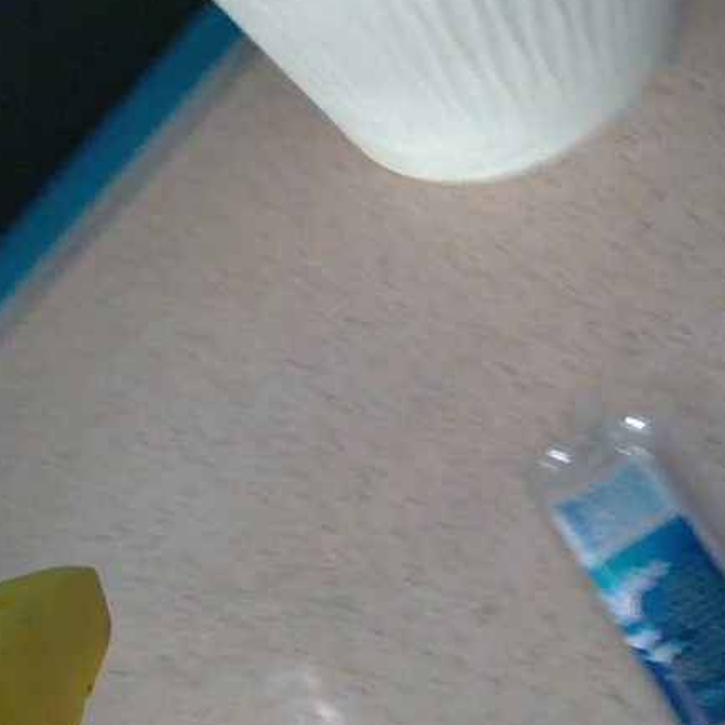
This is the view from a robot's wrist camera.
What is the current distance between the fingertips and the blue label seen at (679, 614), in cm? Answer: 16.3 centimetres.
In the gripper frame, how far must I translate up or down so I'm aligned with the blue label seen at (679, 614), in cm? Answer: 10.4 centimetres down.
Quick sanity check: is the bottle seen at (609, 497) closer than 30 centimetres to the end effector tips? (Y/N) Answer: Y.
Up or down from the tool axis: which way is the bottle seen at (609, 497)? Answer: Down.
